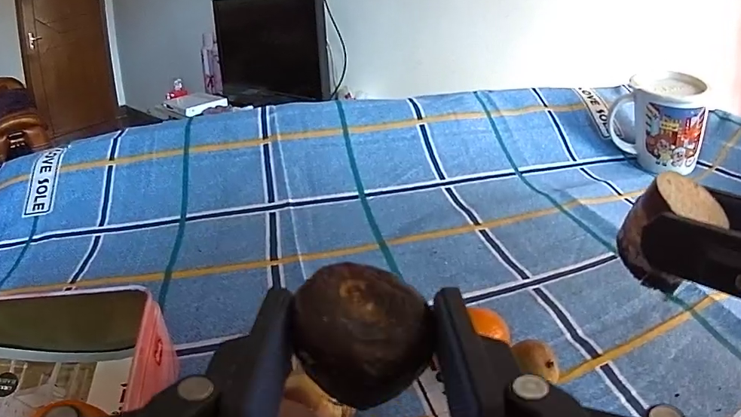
how wide the dark brown fruit near (361, 326) is? Report lengths in m.

Roughly 0.036 m

Camera distance of the dark brown fruit near (361, 326)? Report lengths in m.

Roughly 0.105 m

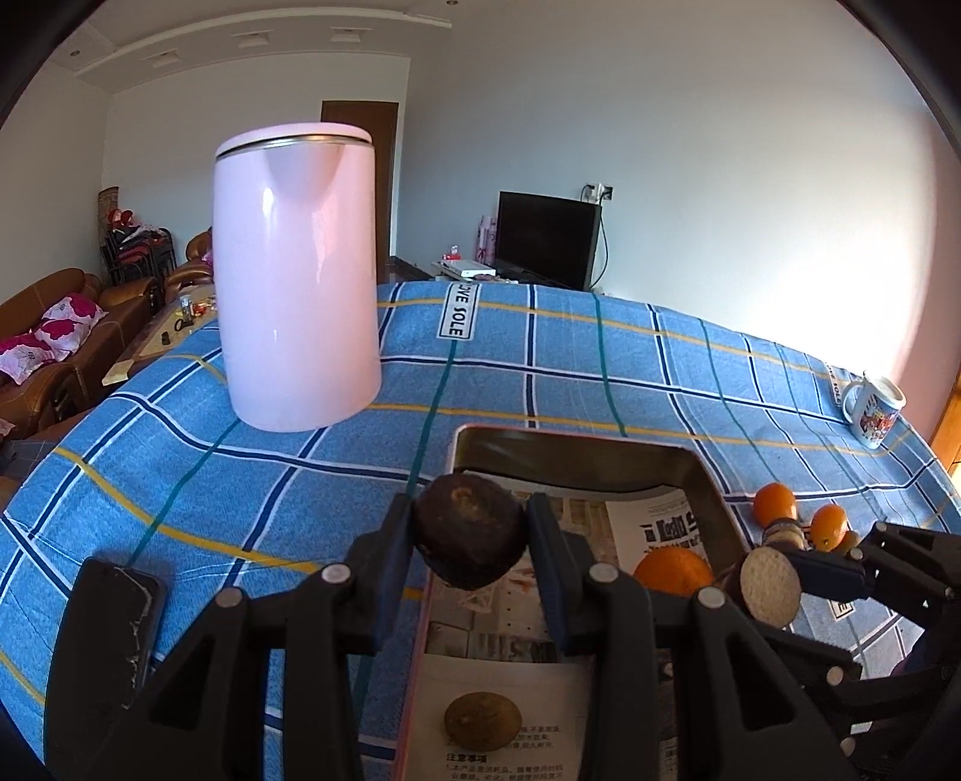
Camera distance of the tall pink kettle near (295, 275)? Report lengths in m.

Roughly 0.203 m

